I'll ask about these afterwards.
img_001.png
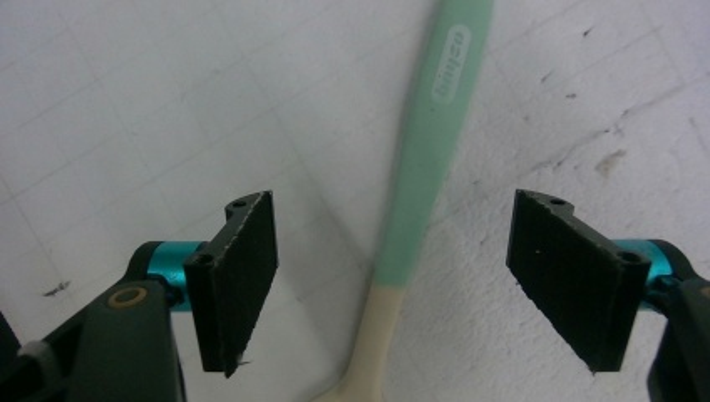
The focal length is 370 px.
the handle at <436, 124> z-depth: 111 millimetres
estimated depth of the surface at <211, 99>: 120 millimetres
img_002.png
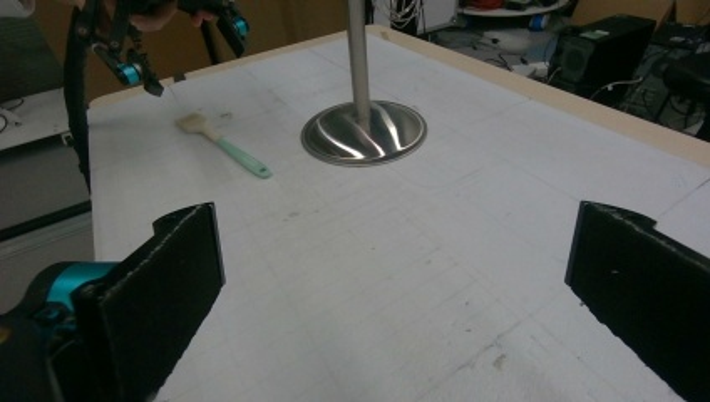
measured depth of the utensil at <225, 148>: 421 millimetres
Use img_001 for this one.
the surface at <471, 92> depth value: 114 millimetres
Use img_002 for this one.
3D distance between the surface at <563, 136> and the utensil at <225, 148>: 376 millimetres
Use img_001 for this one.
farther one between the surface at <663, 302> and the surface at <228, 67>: The surface at <228, 67>
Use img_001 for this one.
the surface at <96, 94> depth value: 122 millimetres
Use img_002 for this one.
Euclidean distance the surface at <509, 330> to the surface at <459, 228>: 93 millimetres
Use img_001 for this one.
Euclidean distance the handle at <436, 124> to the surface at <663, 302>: 69 millimetres
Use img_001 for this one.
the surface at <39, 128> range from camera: 124 millimetres
